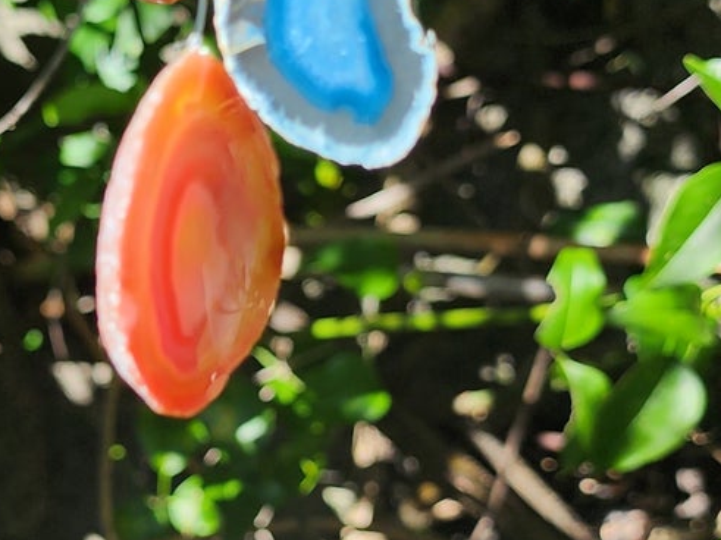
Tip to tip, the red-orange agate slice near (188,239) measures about six centimetres.
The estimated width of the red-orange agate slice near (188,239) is three centimetres.
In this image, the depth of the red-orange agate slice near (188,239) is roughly thirty-seven centimetres.
